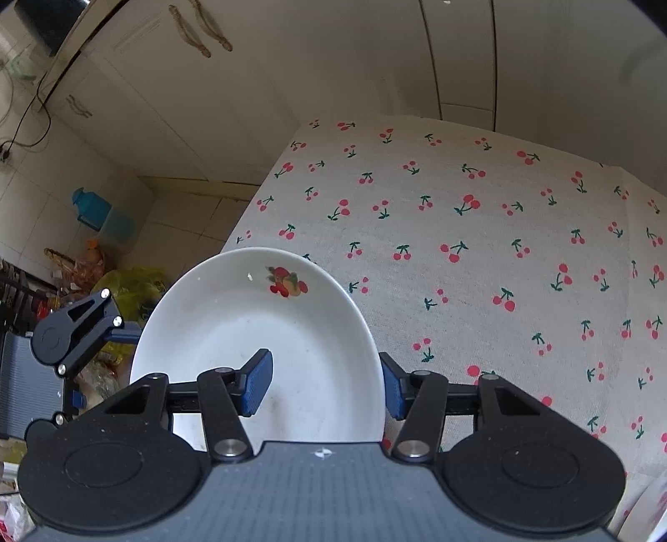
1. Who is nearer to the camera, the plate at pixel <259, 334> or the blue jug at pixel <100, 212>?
The plate is nearer the lens.
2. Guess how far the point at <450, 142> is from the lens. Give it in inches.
Close to 7.9 inches.
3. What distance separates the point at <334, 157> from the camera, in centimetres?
About 23.4 centimetres from the camera.
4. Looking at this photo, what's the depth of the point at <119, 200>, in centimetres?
Roughly 117.7 centimetres.
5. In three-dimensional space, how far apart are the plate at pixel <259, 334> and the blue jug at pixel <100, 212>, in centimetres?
I'd say 141.6 centimetres.
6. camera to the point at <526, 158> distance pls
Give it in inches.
The camera is 6.8 inches from the point at <526, 158>.
